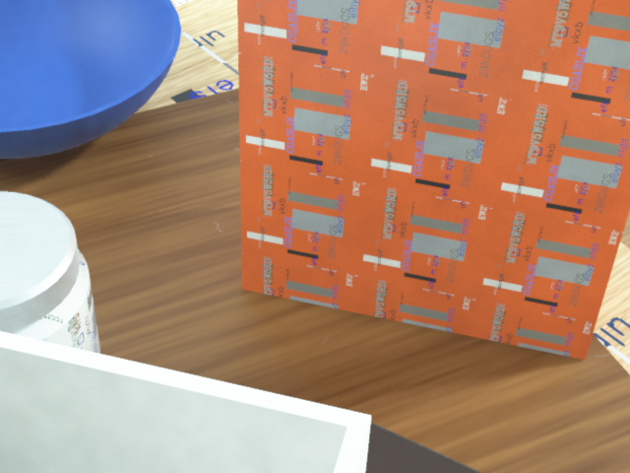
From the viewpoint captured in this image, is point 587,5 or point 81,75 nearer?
point 587,5

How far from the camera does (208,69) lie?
63.4 centimetres

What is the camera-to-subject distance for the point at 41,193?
547mm

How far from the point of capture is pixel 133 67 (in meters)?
0.607

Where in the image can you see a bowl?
(35, 71)

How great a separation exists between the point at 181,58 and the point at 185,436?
365mm

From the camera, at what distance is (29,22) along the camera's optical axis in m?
0.634

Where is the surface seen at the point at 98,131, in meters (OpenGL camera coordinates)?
(-0.106, 0.051, -0.537)

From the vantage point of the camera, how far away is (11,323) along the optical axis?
0.365m

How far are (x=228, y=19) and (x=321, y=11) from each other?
292mm

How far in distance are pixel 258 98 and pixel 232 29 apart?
25.3cm

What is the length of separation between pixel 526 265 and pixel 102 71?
0.944ft

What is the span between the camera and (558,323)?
46.5cm

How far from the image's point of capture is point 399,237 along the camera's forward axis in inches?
17.94

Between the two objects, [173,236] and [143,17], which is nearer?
[173,236]

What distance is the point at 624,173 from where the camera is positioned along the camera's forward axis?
1.334ft

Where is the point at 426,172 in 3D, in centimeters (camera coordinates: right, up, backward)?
(4.4, 2.5, -43.0)

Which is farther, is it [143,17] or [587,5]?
[143,17]
